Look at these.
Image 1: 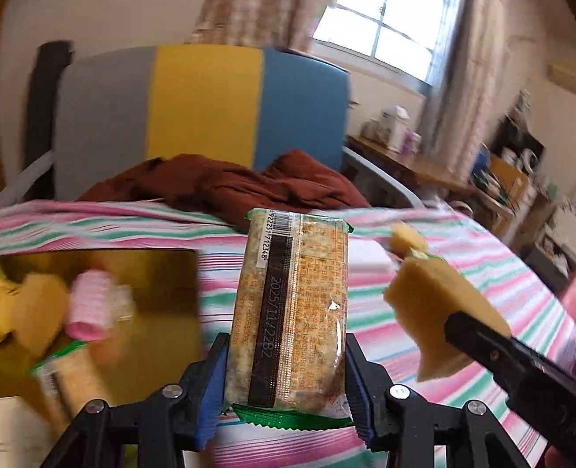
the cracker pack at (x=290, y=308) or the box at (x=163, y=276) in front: The cracker pack
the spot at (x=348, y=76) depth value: 98 cm
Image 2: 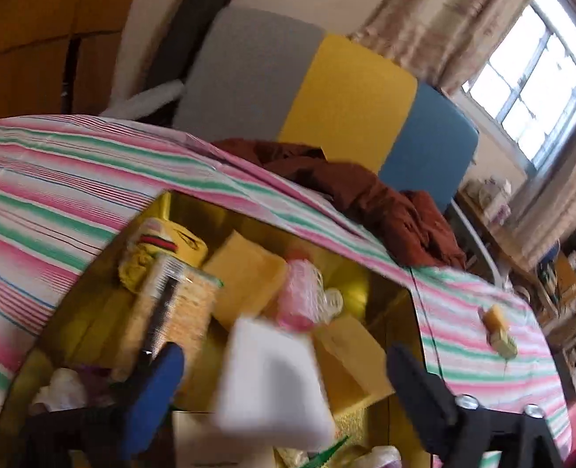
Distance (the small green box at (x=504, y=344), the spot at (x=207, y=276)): 52 cm
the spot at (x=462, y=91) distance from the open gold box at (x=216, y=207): 142 cm
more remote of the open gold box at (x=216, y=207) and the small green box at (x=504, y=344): The small green box
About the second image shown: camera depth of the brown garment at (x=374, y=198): 43 cm
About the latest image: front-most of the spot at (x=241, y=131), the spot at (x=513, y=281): The spot at (x=241, y=131)
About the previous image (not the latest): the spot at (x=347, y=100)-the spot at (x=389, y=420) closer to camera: The spot at (x=389, y=420)
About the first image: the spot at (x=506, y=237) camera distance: 173 cm
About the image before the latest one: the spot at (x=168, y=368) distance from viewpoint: 18 cm
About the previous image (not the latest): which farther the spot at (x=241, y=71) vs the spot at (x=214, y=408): The spot at (x=241, y=71)
